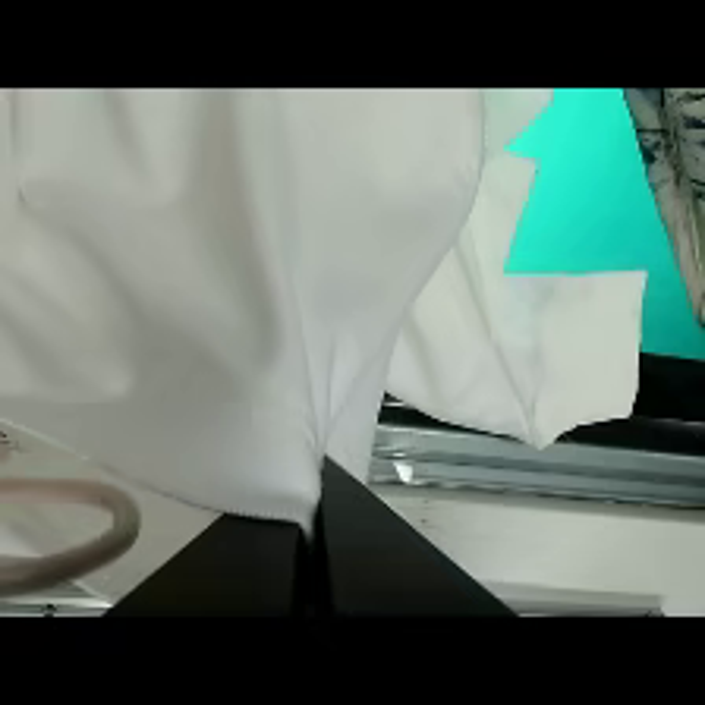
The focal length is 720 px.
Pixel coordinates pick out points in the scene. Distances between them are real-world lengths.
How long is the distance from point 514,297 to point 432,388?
2.65 inches

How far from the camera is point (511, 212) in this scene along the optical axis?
0.383 metres

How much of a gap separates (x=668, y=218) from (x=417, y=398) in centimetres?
16.8

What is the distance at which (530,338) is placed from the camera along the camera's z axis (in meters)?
0.409

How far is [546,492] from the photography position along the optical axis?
0.462 meters

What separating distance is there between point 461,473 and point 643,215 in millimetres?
179

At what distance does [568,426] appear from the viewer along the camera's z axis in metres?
0.438

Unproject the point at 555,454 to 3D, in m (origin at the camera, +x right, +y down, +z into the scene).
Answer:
(0.157, 0.040, 0.452)

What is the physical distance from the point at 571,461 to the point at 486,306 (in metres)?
0.128

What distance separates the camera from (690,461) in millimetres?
466

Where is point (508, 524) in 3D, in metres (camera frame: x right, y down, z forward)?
(0.131, 0.085, 0.465)

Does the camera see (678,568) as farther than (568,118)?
Yes

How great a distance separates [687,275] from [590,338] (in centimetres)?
6.4

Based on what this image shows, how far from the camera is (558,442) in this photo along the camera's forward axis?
1.476ft

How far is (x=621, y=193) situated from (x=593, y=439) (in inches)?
5.93

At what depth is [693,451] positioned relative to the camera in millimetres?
464

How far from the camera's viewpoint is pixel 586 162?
37.9 centimetres

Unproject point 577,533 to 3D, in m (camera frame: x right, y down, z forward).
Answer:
(0.179, 0.094, 0.476)

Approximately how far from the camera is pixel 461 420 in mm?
416
